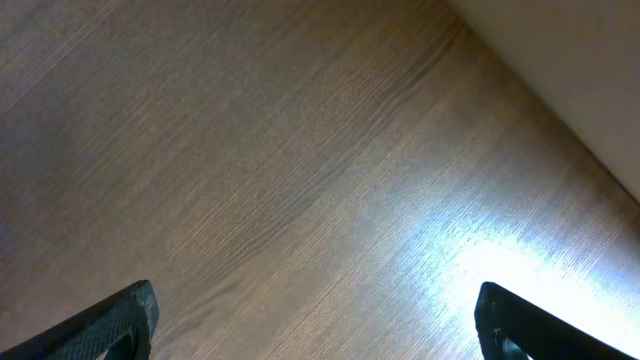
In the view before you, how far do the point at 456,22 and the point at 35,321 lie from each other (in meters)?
0.524

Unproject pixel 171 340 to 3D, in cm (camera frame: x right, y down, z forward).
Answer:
(-14.4, 16.0, 31.9)

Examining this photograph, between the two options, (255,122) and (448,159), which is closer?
(255,122)

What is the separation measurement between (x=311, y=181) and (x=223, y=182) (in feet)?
0.291

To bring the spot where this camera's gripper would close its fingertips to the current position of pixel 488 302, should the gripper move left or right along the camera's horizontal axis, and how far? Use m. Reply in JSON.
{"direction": "right", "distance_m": 0.047}

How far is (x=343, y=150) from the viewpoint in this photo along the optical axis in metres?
0.341

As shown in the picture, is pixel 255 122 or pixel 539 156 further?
pixel 539 156

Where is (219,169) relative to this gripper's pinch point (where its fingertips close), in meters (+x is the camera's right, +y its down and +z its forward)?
(-0.098, -0.044, 0.231)

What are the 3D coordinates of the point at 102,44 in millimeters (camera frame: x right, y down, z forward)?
(-209, -131, 313)

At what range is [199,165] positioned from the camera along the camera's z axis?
1.060 ft

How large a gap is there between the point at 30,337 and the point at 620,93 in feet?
1.912

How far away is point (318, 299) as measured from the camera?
1.105 ft

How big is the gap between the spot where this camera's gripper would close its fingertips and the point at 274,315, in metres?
0.262

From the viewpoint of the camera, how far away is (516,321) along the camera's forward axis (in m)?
0.076

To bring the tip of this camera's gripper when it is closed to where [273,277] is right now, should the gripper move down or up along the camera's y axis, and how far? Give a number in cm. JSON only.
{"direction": "down", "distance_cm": 6.6}

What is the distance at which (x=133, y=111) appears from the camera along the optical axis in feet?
1.036

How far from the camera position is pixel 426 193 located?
0.351 metres

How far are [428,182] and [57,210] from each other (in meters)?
0.373

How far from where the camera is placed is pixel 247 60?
0.329 m

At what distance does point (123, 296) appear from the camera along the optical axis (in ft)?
0.263

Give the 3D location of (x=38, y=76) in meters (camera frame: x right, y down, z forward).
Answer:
(-0.265, -0.097, 0.305)

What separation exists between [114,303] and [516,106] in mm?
413

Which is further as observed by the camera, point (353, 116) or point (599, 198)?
point (599, 198)

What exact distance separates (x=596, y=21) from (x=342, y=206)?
260 mm

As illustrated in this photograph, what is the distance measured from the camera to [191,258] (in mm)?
322
